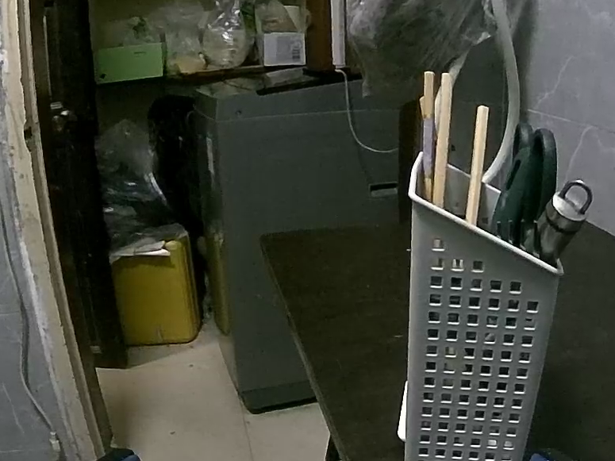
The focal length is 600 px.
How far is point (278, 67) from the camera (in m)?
2.061
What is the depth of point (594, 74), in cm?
75.0
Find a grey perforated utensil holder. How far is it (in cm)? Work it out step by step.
Pixel: (480, 299)
Edge pixels: (409, 320), (551, 323)
Size in pixels = √((551 - 409)² + (323 - 320)²) = 142 px
Real size ≈ 7.3 cm
Depth = focal length · real size / size in pixels = 600 · 7.3 / 142 = 30.8 cm
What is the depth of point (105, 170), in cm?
175.4
